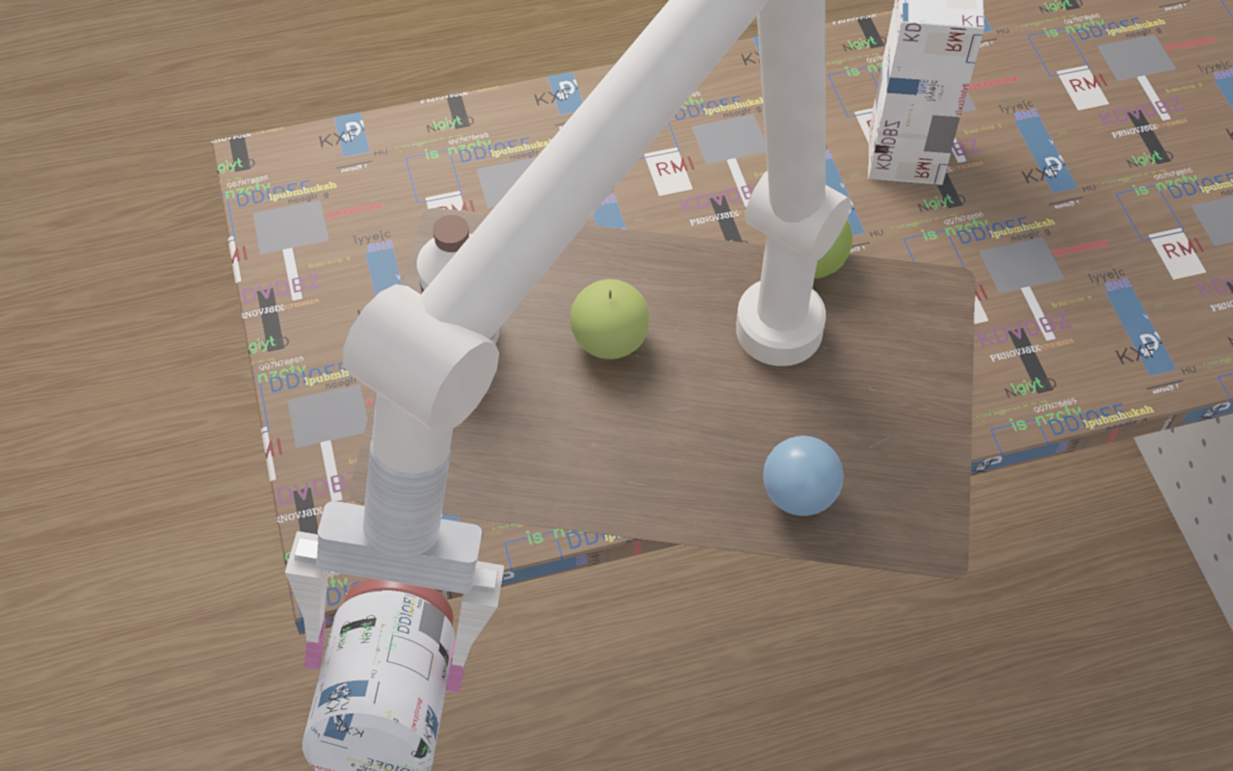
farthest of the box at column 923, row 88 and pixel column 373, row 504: box at column 923, row 88
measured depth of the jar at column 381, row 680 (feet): 3.5
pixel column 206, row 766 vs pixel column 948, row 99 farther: pixel column 206, row 766
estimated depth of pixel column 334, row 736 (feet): 3.5
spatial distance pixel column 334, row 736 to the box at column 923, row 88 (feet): 2.6
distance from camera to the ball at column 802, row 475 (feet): 4.4
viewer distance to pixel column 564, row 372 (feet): 4.8
